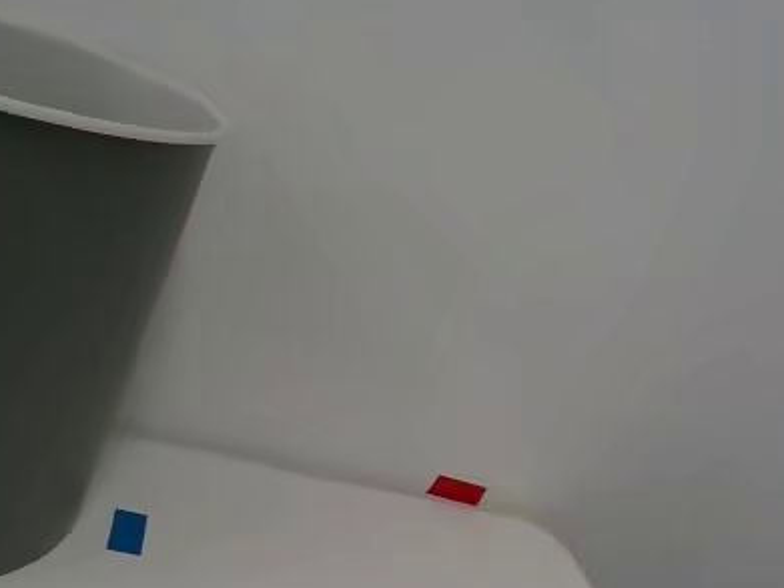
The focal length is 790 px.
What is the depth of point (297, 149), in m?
0.455
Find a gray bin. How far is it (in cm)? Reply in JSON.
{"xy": [29, 225], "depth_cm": 27.7}
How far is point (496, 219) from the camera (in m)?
0.498
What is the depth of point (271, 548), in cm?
48.2
